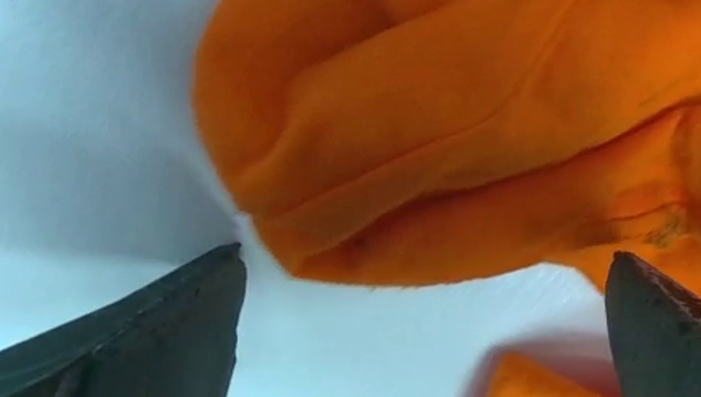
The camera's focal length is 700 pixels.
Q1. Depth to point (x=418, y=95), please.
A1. Close to 4.7in.

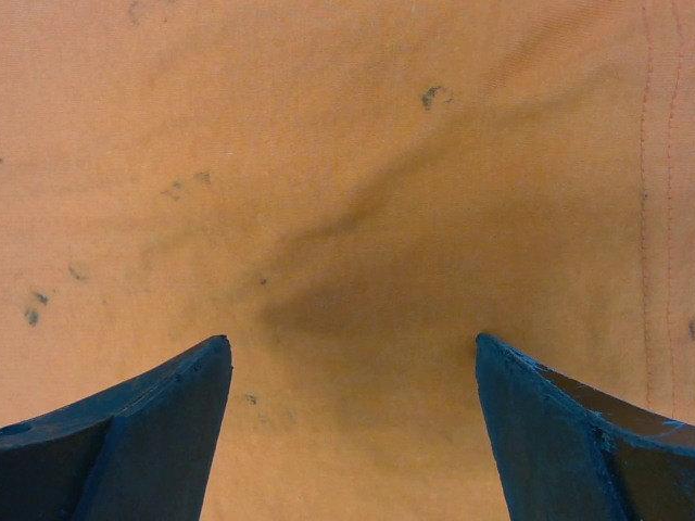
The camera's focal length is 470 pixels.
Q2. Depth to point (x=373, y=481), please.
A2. Close to 6.7in.

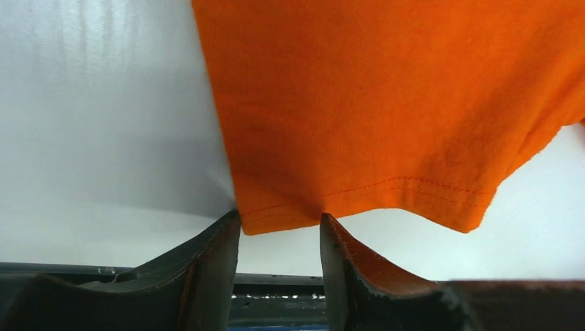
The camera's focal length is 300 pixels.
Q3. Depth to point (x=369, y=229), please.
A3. Close to 7.1in.

